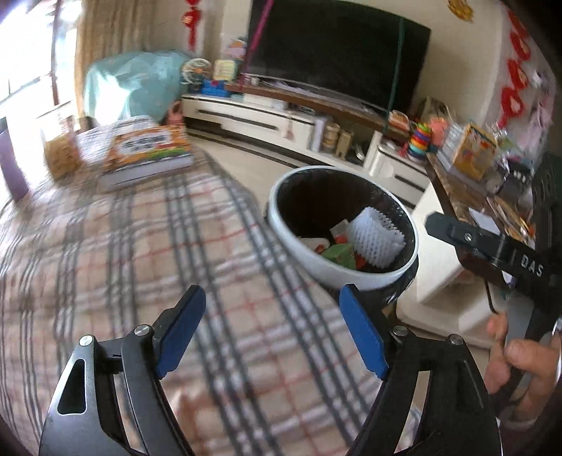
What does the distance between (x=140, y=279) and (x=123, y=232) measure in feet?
0.228

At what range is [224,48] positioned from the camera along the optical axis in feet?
4.469

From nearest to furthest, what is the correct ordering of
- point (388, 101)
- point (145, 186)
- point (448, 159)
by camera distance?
point (145, 186), point (448, 159), point (388, 101)

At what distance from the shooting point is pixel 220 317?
17.1 centimetres

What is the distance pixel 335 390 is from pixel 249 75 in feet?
5.732

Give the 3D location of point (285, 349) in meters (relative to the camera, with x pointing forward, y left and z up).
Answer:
(0.153, -0.012, -0.094)

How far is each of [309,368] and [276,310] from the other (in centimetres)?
5.9

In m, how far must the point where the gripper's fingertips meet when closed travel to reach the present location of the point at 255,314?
0.059

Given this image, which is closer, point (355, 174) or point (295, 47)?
point (355, 174)

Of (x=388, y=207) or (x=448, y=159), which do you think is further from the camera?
(x=448, y=159)

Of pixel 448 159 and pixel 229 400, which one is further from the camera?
pixel 448 159

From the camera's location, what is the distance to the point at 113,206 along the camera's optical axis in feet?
0.762

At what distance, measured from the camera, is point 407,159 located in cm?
102.4

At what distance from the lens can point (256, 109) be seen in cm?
128.9

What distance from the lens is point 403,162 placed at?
1.038m

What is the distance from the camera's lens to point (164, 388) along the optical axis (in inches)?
4.62

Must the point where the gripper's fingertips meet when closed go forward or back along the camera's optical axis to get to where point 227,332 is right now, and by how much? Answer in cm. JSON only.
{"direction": "forward", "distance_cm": 3.1}

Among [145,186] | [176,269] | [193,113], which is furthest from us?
[193,113]

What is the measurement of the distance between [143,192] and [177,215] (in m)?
0.078

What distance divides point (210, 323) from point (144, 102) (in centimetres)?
175.9

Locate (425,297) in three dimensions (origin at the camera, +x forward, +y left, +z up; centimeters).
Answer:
(59.1, -54.2, -23.5)

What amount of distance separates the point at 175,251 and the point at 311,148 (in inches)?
50.66

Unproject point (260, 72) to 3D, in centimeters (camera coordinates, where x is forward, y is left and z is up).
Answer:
(126.9, 7.4, 114.8)

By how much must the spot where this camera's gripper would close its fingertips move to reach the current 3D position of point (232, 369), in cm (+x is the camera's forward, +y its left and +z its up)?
(0.8, 2.8, -7.1)

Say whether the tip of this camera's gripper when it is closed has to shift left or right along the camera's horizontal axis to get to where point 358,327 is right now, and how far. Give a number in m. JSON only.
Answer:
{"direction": "right", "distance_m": 0.039}

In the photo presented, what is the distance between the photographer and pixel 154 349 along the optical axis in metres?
0.061

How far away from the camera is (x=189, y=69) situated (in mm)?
1329
